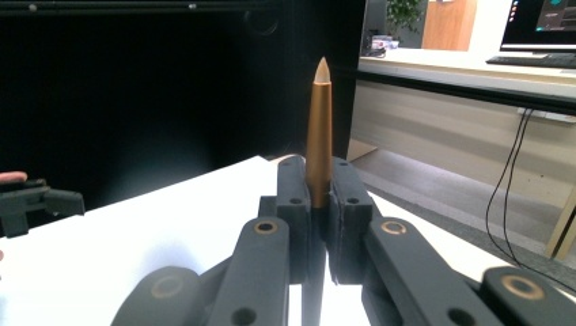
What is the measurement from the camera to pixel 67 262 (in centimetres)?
40.0

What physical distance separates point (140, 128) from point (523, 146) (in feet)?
5.16

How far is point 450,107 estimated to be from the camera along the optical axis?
1.34m

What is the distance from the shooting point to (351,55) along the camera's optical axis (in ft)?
4.18

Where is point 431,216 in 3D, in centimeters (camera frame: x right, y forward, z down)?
(73.9, 151.0, 28.1)

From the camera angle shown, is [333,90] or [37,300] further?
[333,90]

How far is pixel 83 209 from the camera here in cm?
30.9

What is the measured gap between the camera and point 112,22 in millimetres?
1085

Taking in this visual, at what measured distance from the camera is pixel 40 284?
1.208ft

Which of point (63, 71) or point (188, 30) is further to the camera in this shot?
point (188, 30)

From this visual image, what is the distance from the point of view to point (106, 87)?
1.14 metres

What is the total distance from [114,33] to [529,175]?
1.71 meters

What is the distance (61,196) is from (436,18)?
4.71m

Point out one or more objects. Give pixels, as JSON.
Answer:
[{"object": "slim brush", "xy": [317, 128]}]

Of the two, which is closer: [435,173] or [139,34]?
[139,34]

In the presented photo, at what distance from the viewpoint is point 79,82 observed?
1.08m

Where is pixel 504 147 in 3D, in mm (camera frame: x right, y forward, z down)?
(897, 1209, -60)

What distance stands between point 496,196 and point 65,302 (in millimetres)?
1675
